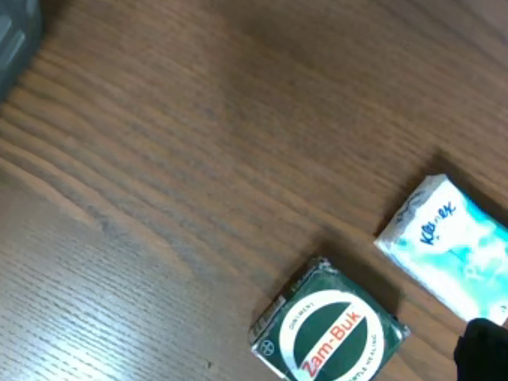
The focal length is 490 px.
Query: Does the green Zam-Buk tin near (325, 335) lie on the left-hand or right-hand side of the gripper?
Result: Right, as far as I can tell.
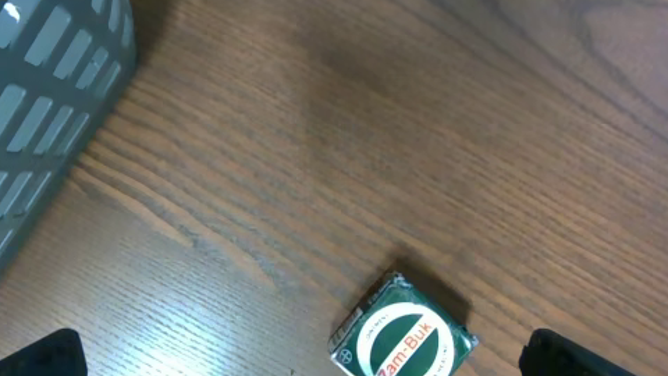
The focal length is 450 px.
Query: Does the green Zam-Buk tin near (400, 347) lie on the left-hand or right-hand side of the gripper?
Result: Right, as far as I can tell.
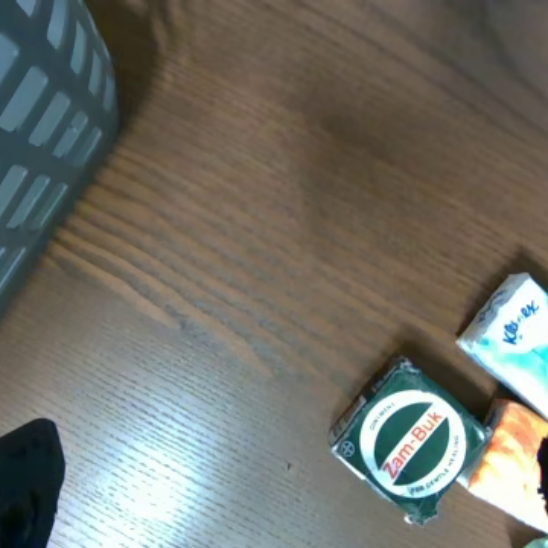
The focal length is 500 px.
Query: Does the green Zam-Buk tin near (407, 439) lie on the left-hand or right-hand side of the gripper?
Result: Right, as far as I can tell.
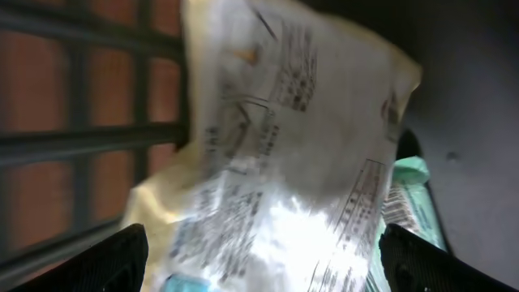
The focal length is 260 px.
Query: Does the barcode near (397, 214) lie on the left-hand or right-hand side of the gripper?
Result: Right, as far as I can tell.
